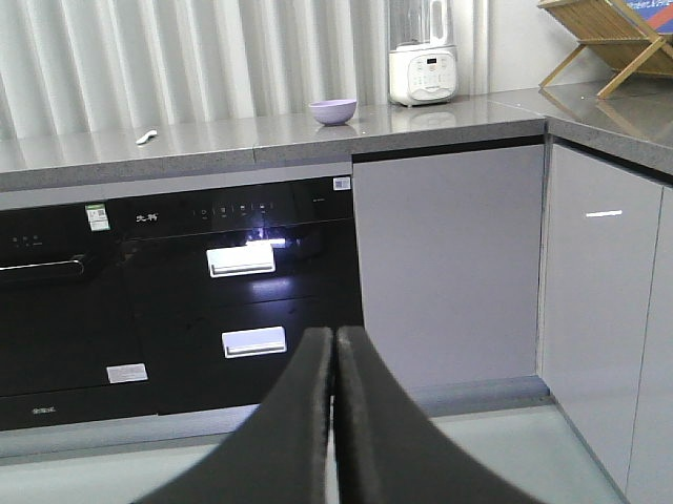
[request] Depth ordering question: the surface at [550, 144] in front of the surface at [411, 69] relative to the camera? Answer yes or no.
[reply] yes
[request] Depth ordering question: the white appliance at [423, 64] in front of the surface at [407, 275] relative to the camera? Answer yes or no.
[reply] no
[request] Depth ordering question: the surface at [501, 200] in front of the surface at [293, 369] relative to the camera? Answer yes or no.
[reply] no
[request] Depth ordering question: the surface at [188, 50] in front of the bowl at [333, 109] relative to the camera? Answer yes or no.
[reply] no
